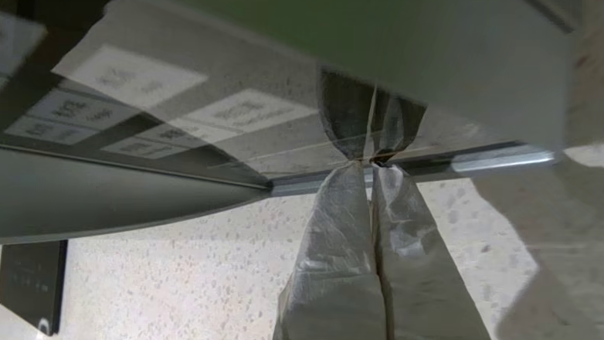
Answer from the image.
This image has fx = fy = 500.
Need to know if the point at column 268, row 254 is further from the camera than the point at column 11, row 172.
Yes

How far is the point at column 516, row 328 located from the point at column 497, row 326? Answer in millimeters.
6

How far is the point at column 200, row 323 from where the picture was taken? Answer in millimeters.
266

